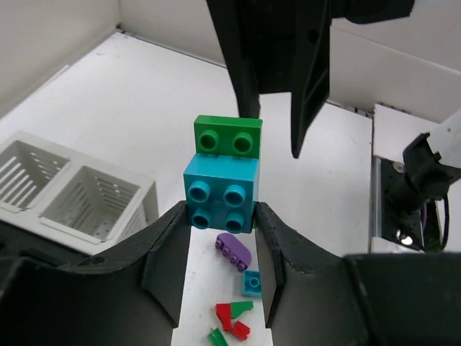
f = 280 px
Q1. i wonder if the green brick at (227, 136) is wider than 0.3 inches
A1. yes

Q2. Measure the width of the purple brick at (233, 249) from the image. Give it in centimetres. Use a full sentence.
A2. Edge to edge, the purple brick at (233, 249) spans 3.1 centimetres.

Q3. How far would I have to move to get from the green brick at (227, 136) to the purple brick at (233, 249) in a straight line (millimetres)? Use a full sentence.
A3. The green brick at (227, 136) and the purple brick at (233, 249) are 306 millimetres apart.

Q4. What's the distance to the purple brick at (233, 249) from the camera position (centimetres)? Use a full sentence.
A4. The distance from the camera to the purple brick at (233, 249) is 41.0 centimetres.

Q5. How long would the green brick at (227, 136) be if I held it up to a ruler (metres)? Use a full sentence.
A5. A ruler laid along the green brick at (227, 136) would read about 0.031 metres.

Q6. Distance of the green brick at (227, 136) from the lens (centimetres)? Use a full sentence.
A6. The green brick at (227, 136) sits 13.0 centimetres from the camera.

